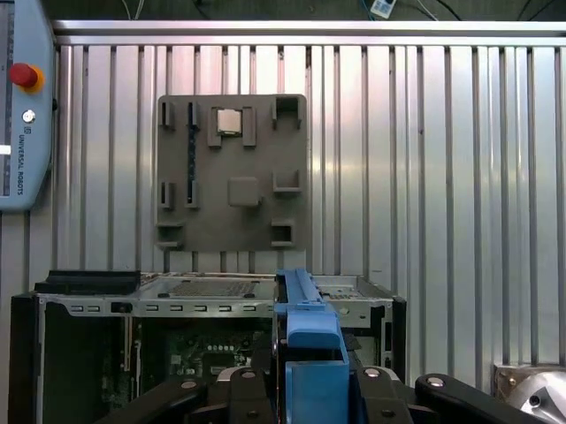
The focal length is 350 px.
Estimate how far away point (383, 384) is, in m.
0.11
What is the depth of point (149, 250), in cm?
49.3
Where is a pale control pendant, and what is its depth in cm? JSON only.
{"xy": [22, 132], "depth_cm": 46.1}
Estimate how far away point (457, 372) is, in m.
0.49
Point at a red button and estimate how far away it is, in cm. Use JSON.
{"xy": [24, 75], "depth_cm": 44.4}
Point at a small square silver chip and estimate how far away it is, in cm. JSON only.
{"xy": [228, 121], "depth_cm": 47.9}
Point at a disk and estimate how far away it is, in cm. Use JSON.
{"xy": [311, 349], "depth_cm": 12.6}
